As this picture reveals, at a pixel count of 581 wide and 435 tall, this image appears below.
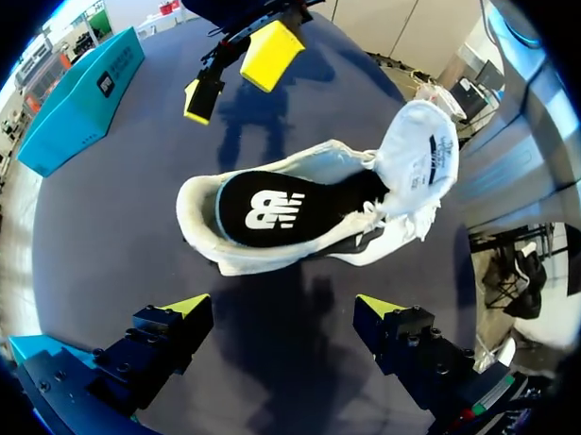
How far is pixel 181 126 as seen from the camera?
0.259 metres

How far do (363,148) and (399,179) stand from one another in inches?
6.11

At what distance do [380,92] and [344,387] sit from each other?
0.518 metres

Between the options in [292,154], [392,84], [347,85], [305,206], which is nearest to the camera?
[305,206]

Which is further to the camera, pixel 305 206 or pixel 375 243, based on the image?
pixel 375 243

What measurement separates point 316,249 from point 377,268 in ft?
0.437

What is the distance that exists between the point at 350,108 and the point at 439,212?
0.758 feet

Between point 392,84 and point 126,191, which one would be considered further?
point 392,84

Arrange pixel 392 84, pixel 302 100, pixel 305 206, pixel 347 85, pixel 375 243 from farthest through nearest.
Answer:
pixel 392 84
pixel 347 85
pixel 302 100
pixel 375 243
pixel 305 206

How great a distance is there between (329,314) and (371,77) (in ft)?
1.544

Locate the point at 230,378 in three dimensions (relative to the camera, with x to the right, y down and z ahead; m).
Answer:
(-0.069, 0.192, 0.172)

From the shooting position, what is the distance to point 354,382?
0.182 m

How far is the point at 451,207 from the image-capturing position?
26.8 cm

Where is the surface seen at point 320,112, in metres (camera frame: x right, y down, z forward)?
(0.049, -0.169, 0.289)

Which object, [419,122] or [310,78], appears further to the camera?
[310,78]

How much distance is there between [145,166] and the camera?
0.771 feet

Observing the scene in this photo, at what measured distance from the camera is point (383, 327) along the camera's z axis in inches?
2.91

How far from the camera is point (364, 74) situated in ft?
1.131

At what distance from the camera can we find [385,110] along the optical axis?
0.312 metres

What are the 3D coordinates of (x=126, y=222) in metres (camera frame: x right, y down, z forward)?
(-0.229, 0.005, 0.210)

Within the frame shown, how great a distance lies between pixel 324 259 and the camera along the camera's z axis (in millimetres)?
224

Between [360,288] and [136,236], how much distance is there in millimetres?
294

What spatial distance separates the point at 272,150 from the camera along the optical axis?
10.18 inches
